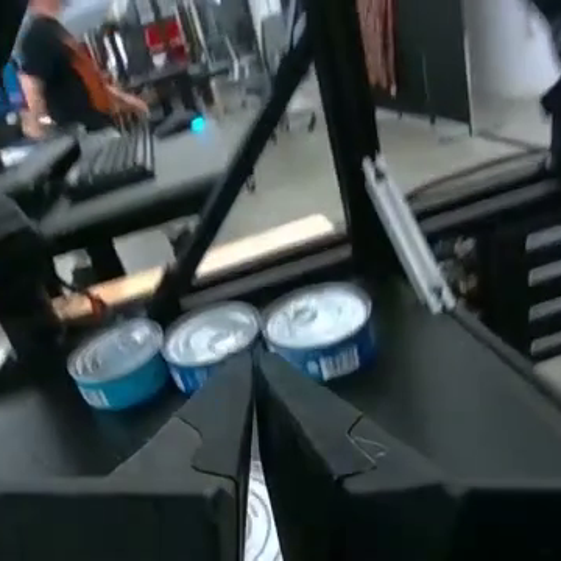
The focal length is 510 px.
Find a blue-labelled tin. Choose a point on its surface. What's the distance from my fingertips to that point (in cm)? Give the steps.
Where the fingertips would meet: pixel (253, 373), depth ≈ 11.0 cm
Blue-labelled tin: pixel (318, 326), depth ≈ 37.9 cm
Forward = object depth - fingertip depth = 37.9 - 11.0 = 26.9 cm
Right of the fingertips ≈ 7.4 cm
Down from the fingertips ≈ 1.2 cm
Total distance = √(forward² + right² + down²) = √(26.9² + 7.4² + 1.2²) = 27.9 cm
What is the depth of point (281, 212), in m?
2.962
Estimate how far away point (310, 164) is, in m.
3.630
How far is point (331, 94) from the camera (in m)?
0.441
